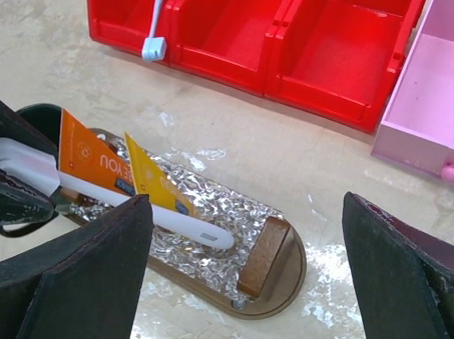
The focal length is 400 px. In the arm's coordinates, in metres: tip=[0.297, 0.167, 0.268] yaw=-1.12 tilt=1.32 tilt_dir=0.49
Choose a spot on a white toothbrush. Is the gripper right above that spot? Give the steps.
White toothbrush: pixel (33, 166)
Where the gripper would land: (288, 282)
Gap right in the image ≈ -0.090 m
Gap up in the image ≈ 0.018 m
Image right, in the arm's axes = (cos(yaw), sin(yaw)) = (cos(-1.12), sin(-1.12)) = (0.436, -0.900)
Image up, in the arm's axes = (-sin(yaw), cos(yaw)) = (0.900, 0.436)
Move = gap right * image right + gap up * image up = -0.090 * (0.436, -0.900) + 0.018 * (0.900, 0.436) = (-0.023, 0.089) m
Target = tip + move = (0.297, 0.167) + (-0.023, 0.089) = (0.274, 0.256) m
Distance to move = sqrt((-0.023)^2 + 0.089^2) = 0.092 m
Lined up (within 0.02 m)? 0.092 >= 0.02, so no
